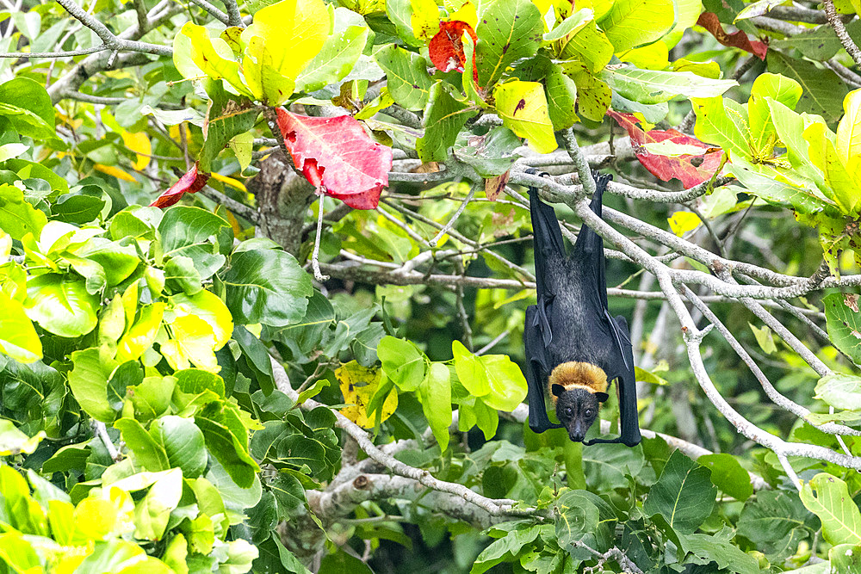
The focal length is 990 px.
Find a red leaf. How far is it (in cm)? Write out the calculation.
Position in the image: (337, 157)
Endpoints: (278, 114), (381, 188)
Size in the image = √((381 - 278)² + (188 - 114)²) = 127 px
Physical size ≈ 13.8 cm
Depth = focal length · physical size / size in the image = 990 · 13.8 / 127 = 107.6 cm
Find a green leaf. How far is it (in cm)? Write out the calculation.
Position in the image: (663, 85)
Endpoints: (599, 77), (735, 85)
Size in the image = √((735 - 599)² + (85 - 77)²) = 136 px
Physical size ≈ 15.0 cm
Depth = focal length · physical size / size in the image = 990 · 15.0 / 136 = 109.2 cm
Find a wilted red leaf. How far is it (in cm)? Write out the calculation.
Position in the image: (670, 163)
Endpoints: (607, 114), (714, 174)
Size in the image = √((714 - 607)² + (174 - 114)²) = 123 px
Physical size ≈ 16.6 cm
Depth = focal length · physical size / size in the image = 990 · 16.6 / 123 = 133.6 cm
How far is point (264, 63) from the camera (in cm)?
101.8
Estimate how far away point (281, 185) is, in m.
1.761
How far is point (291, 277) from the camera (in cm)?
114.7
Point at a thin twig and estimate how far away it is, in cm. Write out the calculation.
Position in the image: (318, 244)
Endpoints: (317, 280), (320, 194)
Size in the image = √((320 - 317)² + (280 - 194)²) = 86 px
Physical size ≈ 9.1 cm
Depth = focal length · physical size / size in the image = 990 · 9.1 / 86 = 104.8 cm
